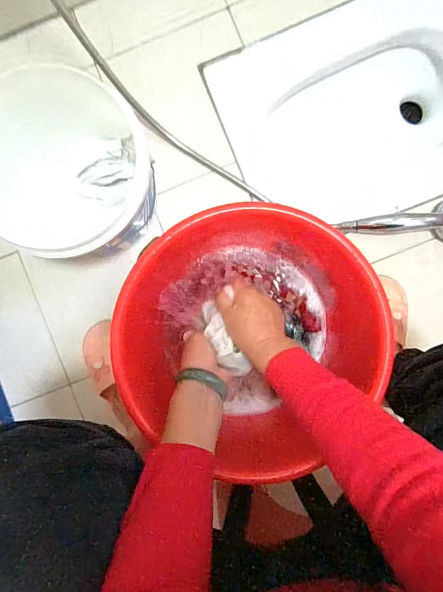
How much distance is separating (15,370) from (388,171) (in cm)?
88.9

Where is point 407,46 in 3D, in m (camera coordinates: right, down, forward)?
(0.392, -0.530, 0.796)

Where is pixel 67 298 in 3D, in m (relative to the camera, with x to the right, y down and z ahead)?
(-0.311, 0.005, 0.727)

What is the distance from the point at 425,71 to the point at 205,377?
32.61 inches

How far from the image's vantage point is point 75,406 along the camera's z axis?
0.744m

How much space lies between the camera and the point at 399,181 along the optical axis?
78.2cm

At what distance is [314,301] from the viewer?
0.610 m

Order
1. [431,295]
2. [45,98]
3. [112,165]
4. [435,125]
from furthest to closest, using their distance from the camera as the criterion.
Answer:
[435,125] > [431,295] > [112,165] > [45,98]

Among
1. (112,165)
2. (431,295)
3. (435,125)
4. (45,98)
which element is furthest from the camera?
(435,125)

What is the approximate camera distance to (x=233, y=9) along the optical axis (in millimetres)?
735

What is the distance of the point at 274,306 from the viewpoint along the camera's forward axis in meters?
0.479

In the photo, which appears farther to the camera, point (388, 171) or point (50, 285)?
point (388, 171)

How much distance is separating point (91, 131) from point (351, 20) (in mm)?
594

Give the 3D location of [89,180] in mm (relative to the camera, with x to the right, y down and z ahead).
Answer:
(-243, -210, 659)

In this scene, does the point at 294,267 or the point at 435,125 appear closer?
the point at 294,267

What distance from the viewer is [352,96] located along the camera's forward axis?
86.2 cm

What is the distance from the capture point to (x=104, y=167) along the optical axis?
671 millimetres

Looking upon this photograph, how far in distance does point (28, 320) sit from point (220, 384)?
1.690 ft

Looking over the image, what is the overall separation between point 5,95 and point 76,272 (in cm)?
31.5

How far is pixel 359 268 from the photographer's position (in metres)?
0.448

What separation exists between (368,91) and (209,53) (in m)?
0.382

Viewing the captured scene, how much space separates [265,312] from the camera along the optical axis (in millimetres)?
464

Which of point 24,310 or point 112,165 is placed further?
point 24,310
